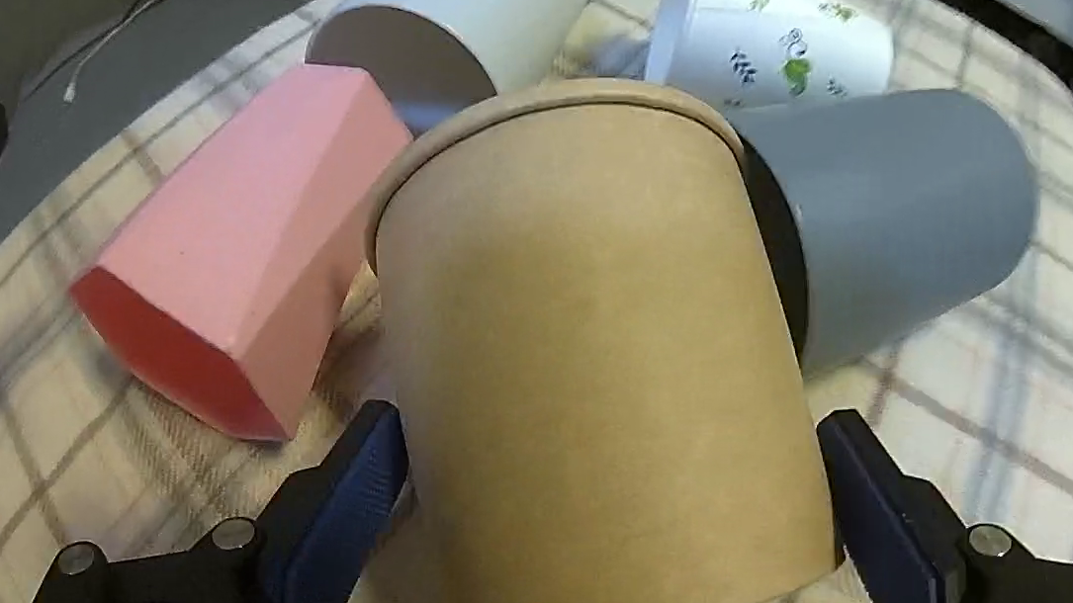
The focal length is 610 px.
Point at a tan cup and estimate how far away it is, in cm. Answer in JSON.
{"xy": [615, 465], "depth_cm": 7.9}
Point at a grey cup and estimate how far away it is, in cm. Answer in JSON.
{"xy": [896, 206], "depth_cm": 13.0}
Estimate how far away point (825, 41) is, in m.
0.20
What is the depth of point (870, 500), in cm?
8.2
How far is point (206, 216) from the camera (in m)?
0.11
